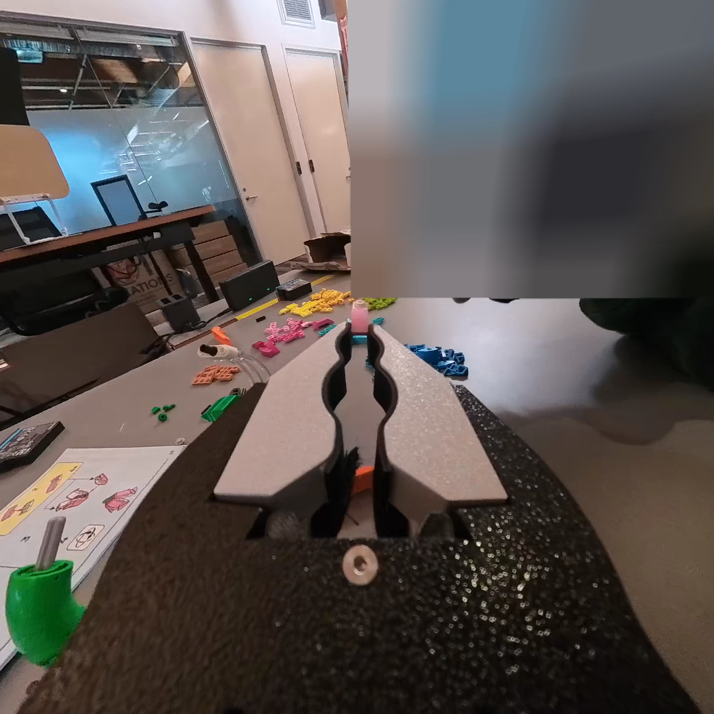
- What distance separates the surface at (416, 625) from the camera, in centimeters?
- In camera coordinates, the surface at (416, 625) has a depth of 4.3cm.
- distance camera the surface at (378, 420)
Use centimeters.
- The surface at (378, 420) sits 23.8cm from the camera.
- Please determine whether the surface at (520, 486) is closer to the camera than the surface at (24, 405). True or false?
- true
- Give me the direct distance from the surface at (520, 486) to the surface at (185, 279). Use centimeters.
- The segment joining the surface at (520, 486) and the surface at (185, 279) has a length of 423.6cm.
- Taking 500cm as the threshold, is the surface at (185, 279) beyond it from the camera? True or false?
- false
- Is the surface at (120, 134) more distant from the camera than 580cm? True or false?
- false
